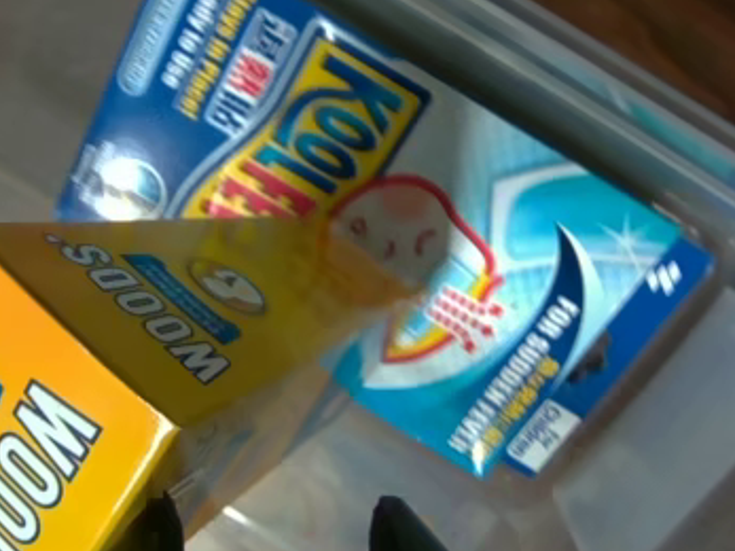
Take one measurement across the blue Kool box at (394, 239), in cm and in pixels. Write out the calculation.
True span ≈ 18.9 cm
Opposite edges: (117, 71), (621, 376)
Span in the image = √((621 − 117)² + (376 − 71)²) = 589 px
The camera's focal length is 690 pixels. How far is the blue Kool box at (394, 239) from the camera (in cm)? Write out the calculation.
Depth = focal length × true span ÷ span in the image = 690 × 18.9 ÷ 589 = 22.1 cm
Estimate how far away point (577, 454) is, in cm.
24.6
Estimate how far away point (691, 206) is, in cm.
22.2
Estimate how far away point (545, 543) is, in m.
0.24
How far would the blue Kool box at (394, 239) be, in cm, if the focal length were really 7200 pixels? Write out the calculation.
Depth = focal length × true span ÷ span in the image = 7200 × 18.9 ÷ 589 = 231.0 cm
